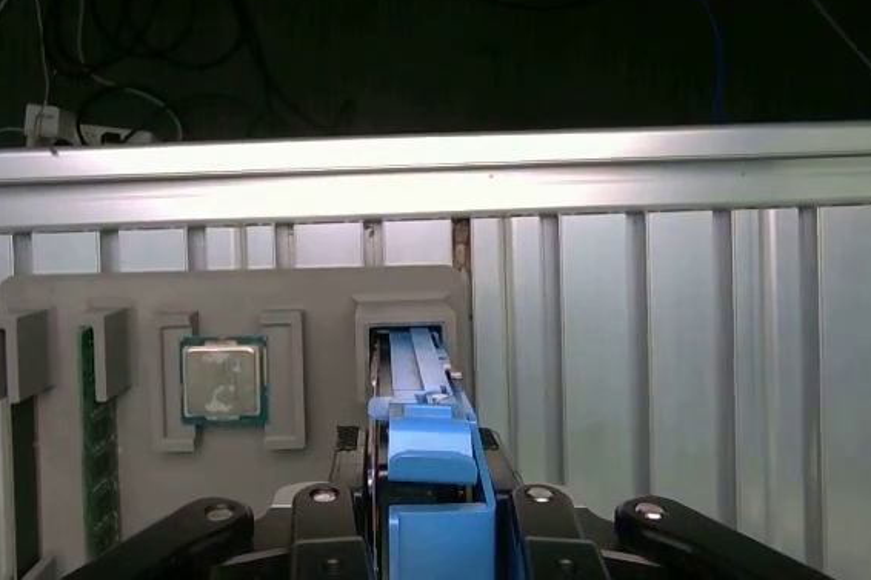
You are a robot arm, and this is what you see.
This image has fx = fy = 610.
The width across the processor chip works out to 4 cm.
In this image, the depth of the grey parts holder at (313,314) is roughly 27 cm.
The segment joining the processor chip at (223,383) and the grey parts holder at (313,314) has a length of 5 cm.
